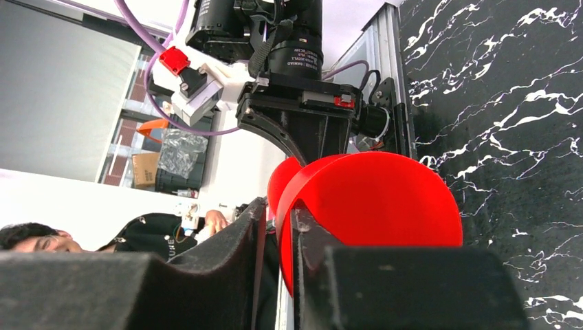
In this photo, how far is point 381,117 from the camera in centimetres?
55.9

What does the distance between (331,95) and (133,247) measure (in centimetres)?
114.1

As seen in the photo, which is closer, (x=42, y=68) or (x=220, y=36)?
(x=220, y=36)

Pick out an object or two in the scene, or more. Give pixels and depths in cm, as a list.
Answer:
- bowl (385,199): 15.9 cm

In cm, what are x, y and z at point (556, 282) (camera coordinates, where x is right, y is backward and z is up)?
(26.1, -29.1, -11.3)

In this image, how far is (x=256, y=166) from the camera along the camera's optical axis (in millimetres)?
2360

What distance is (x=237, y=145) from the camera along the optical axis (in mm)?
2389

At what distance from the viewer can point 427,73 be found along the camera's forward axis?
51.4 centimetres

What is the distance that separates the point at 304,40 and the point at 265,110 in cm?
7.6

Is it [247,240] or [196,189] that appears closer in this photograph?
[247,240]

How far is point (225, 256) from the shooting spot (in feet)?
0.245

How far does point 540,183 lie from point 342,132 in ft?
0.758

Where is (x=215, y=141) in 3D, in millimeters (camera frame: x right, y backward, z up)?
(-607, -2367, 207)

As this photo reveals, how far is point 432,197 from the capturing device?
0.151 meters

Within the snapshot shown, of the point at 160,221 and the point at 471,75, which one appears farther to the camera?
the point at 160,221

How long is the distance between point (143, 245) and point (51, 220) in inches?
48.35

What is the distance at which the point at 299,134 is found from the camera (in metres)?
0.271

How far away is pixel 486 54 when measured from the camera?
16.27 inches
